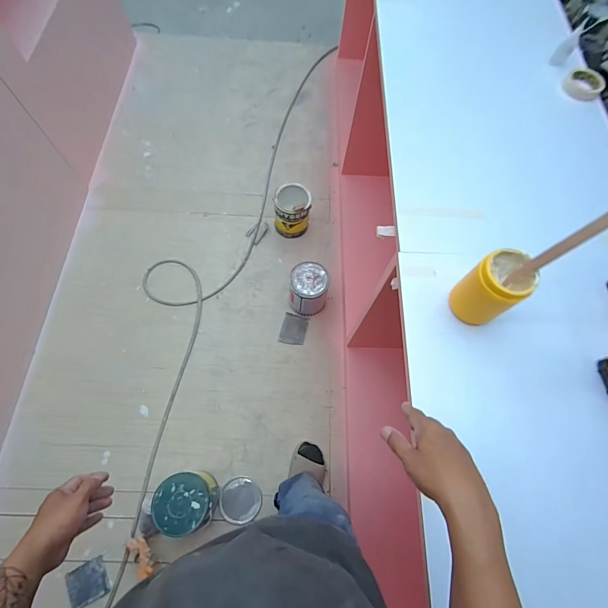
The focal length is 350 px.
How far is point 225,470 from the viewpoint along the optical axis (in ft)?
4.203

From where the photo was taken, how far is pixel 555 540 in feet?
2.570

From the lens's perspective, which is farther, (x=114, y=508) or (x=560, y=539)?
(x=114, y=508)

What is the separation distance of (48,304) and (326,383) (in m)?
1.231

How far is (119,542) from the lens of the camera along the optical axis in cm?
116.9

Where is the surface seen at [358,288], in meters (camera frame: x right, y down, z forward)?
(0.236, -0.068, 1.493)

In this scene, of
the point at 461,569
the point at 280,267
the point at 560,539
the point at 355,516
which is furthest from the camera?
the point at 280,267

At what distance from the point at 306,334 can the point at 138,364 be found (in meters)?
0.693

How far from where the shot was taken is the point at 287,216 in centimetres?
149.2

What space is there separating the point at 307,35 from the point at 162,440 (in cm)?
253.7

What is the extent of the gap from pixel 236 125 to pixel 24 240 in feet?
3.803

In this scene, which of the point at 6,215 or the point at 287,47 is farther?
the point at 287,47

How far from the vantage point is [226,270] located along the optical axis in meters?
1.570

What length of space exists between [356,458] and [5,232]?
1.525 meters

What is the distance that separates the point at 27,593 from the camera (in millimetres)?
411

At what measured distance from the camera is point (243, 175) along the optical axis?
1781 mm

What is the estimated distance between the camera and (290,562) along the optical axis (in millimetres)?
362

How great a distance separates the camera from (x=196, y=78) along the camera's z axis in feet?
6.612

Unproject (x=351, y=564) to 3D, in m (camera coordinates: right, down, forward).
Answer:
(0.072, 0.393, 0.523)

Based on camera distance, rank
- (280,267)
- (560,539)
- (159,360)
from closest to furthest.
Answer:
(560,539) < (159,360) < (280,267)

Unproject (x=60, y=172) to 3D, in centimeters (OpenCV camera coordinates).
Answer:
(-107.6, -58.0, 152.6)

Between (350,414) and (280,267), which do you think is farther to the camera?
(280,267)

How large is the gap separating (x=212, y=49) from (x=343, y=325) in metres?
1.979
